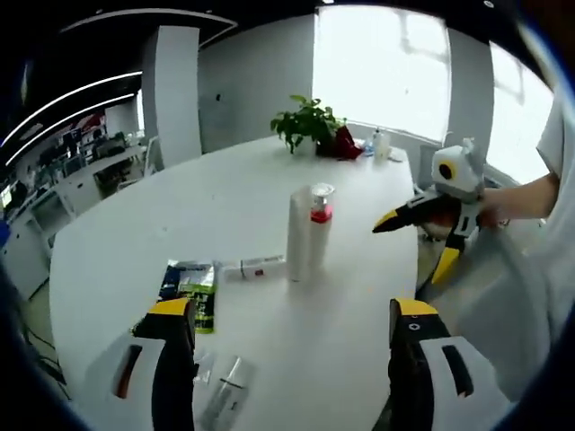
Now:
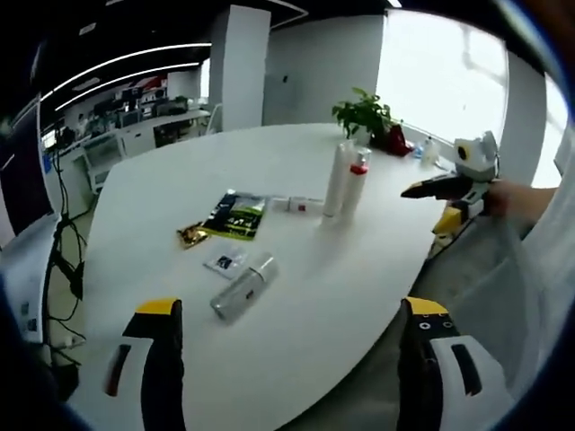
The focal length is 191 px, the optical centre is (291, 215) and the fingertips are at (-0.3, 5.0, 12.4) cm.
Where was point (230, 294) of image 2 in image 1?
[210, 419]
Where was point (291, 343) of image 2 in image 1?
out of view
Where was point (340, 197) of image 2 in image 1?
[306, 258]
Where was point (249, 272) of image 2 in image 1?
[221, 384]
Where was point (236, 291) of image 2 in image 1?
[215, 412]
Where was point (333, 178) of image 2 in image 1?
[292, 238]
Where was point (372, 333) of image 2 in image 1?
[377, 404]
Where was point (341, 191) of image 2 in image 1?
[305, 250]
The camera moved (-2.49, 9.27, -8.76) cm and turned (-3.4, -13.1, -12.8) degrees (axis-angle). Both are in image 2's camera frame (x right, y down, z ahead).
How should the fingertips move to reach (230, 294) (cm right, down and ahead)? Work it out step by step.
Same point in image 1: (210, 419)
Lens distortion: too large to triangulate
Depth by eye ≈ 23.0 cm
Right of the camera ≈ -8.1 cm
Down from the camera ≈ 10.7 cm
Offset = (right, down, depth) − fingertips = (-8.1, 10.7, 23.0) − (-0.3, 5.0, 12.4) = (-7.8, 5.7, 10.6) cm
Is that point where the fingertips would close? no
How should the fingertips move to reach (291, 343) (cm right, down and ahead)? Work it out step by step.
Same point in image 1: out of view, so can't triangulate
Depth by eye ≈ 20.7 cm
Right of the camera ≈ 0.0 cm
Down from the camera ≈ 16.7 cm
Offset = (right, down, depth) − fingertips = (0.0, 16.7, 20.7) − (-0.3, 5.0, 12.4) = (0.3, 11.7, 8.3) cm
Is that point where the fingertips would close? no
